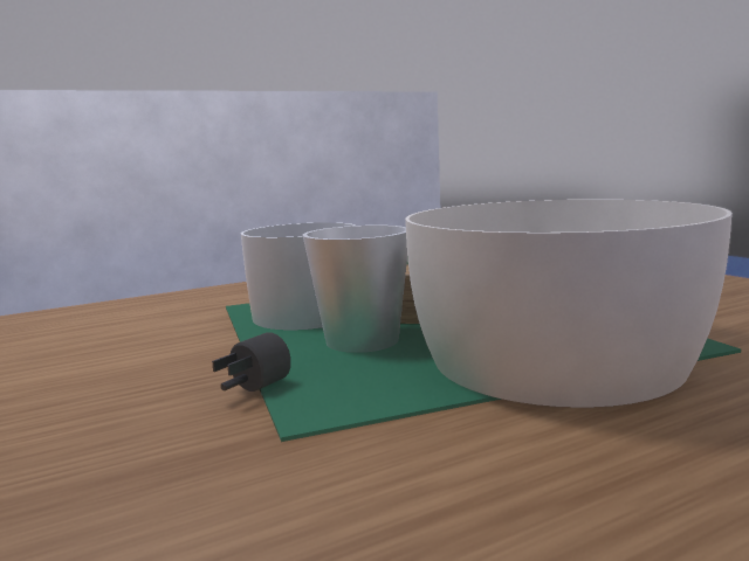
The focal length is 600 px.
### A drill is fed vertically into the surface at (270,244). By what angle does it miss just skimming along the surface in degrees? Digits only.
0

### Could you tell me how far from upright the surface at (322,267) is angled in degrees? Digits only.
8

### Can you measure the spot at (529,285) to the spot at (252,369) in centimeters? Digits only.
16.2

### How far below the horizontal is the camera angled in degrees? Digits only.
12

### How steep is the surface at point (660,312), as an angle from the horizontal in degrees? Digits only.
83

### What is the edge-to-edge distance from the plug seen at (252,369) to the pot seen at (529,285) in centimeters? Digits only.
8.0

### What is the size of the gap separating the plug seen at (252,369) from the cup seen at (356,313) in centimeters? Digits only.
5.5

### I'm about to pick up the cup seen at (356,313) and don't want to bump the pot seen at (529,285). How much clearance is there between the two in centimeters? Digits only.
0.6

